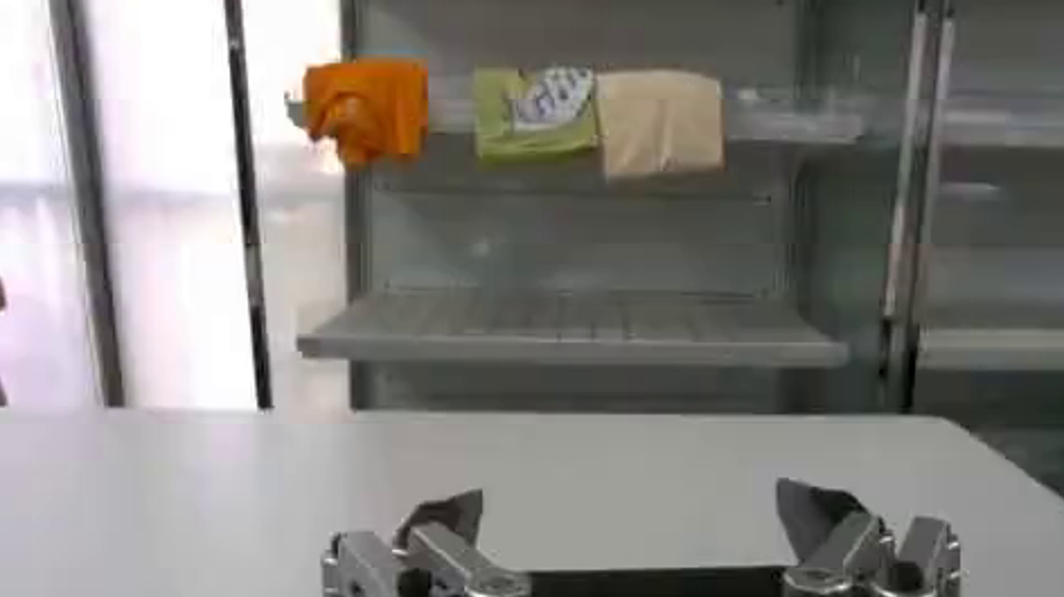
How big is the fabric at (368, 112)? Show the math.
Real span ≈ 18.4 cm
Opposite edges: (305, 112), (424, 112)
Span in pixels = 424 − 305 = 119 px
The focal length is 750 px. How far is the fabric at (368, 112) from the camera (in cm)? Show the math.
Depth = focal length × real span / span in pixels = 750 × 18.4 / 119 = 116.0 cm
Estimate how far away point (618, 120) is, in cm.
114.7
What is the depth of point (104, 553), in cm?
43.2
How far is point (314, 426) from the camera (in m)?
0.633
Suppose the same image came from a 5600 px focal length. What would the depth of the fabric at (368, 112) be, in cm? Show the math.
Depth = focal length × real span / span in pixels = 5600 × 18.4 / 119 = 865.9 cm
